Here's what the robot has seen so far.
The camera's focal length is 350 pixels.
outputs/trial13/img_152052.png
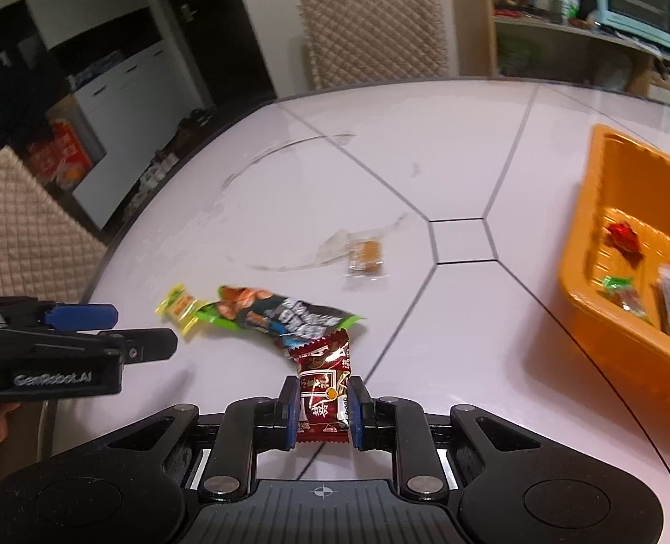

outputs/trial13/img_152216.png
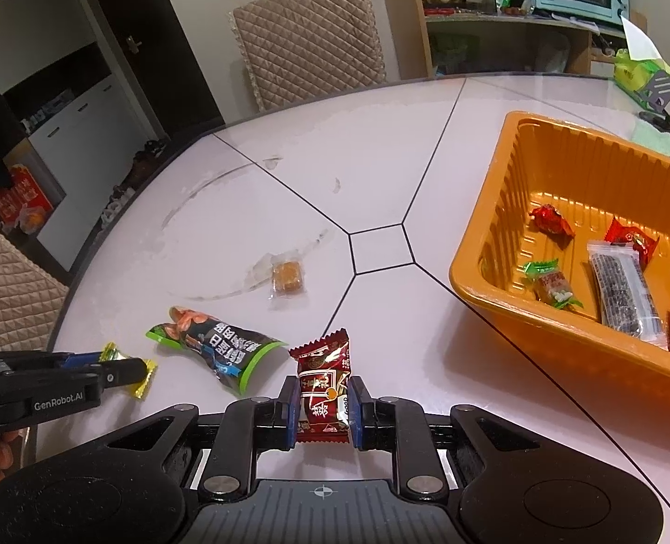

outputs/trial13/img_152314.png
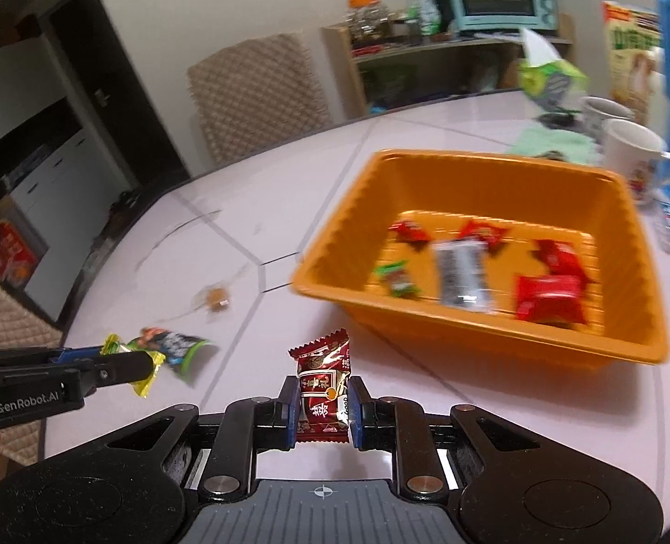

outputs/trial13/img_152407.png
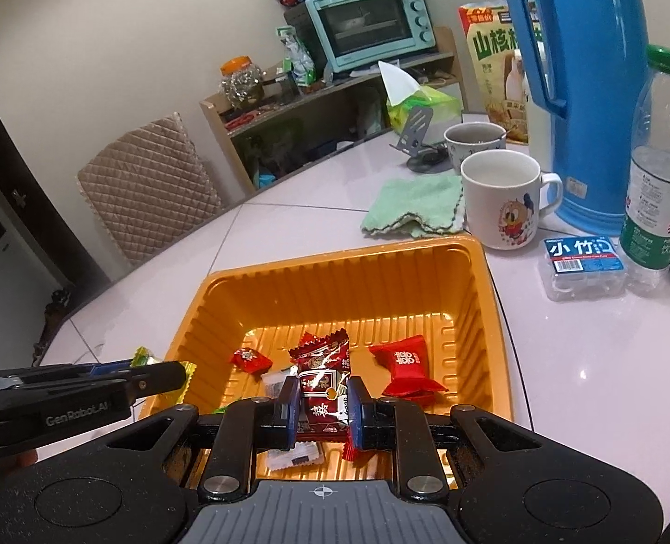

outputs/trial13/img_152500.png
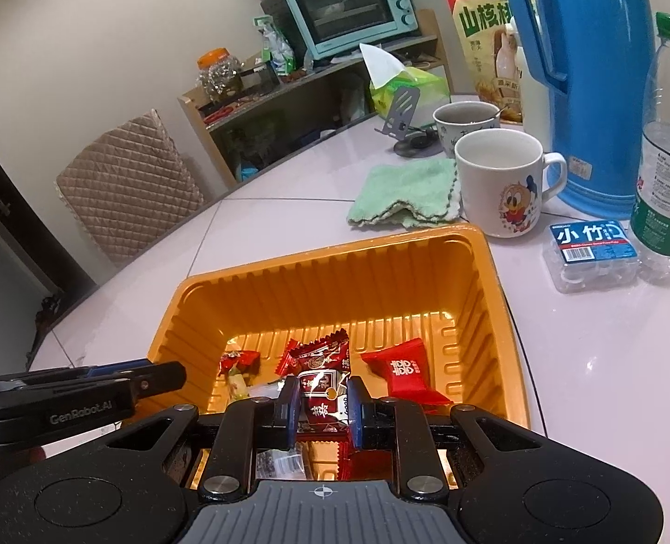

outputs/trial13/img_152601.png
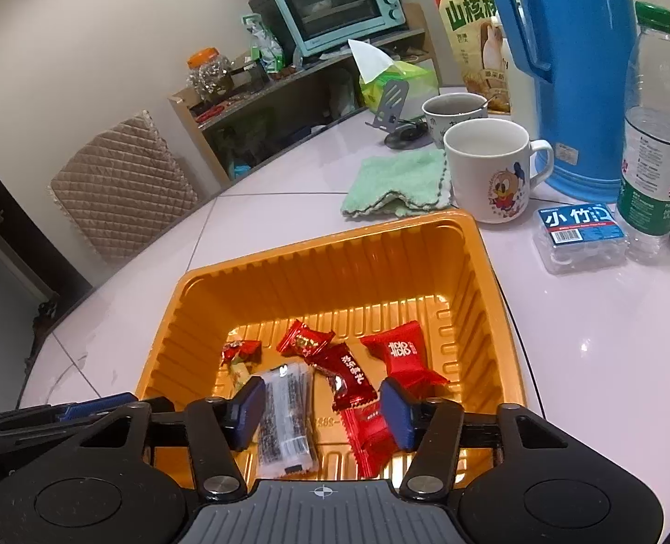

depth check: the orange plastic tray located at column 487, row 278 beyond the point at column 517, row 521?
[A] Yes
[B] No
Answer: A
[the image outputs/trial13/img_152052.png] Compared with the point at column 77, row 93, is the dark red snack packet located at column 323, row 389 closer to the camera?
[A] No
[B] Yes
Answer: B
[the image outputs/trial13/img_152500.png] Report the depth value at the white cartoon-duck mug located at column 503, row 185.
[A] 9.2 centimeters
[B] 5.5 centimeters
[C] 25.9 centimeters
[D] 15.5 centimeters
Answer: C
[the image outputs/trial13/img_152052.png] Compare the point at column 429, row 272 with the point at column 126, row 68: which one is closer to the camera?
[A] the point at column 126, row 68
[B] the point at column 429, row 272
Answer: B
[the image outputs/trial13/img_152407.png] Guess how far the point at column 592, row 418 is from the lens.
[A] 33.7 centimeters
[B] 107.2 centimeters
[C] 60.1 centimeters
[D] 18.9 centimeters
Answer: D
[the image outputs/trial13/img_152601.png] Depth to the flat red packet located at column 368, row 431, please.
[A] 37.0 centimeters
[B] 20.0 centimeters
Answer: B
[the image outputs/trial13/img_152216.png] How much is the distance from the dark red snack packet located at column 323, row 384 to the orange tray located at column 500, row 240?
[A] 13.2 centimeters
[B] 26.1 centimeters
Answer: A
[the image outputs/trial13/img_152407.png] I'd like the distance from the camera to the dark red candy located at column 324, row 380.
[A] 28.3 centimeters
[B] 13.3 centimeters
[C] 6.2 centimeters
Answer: B
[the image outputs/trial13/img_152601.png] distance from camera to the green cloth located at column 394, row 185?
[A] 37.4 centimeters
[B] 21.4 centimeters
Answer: A
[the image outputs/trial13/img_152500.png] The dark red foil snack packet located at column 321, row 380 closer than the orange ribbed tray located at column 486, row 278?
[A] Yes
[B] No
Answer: A
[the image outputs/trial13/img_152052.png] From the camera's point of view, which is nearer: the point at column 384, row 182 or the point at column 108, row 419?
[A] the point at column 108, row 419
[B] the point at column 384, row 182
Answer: A
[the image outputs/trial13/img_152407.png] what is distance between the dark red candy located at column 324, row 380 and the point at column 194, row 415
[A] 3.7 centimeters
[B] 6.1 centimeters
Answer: B
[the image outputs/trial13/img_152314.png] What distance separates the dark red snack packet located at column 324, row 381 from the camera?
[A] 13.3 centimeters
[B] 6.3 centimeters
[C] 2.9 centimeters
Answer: A
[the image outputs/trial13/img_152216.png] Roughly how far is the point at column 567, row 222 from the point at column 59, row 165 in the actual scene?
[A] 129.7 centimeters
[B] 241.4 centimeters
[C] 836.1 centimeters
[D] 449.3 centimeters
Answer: B
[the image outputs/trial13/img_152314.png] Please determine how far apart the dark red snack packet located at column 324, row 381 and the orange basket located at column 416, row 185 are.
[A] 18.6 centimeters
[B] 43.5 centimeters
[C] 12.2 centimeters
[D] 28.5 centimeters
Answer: D
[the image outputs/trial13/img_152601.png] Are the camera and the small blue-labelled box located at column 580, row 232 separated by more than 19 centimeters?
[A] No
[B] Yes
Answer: B
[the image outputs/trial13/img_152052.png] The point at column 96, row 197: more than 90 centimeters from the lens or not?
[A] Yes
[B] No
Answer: A
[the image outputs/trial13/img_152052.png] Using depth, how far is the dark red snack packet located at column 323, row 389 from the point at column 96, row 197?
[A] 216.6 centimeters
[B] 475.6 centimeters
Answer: A
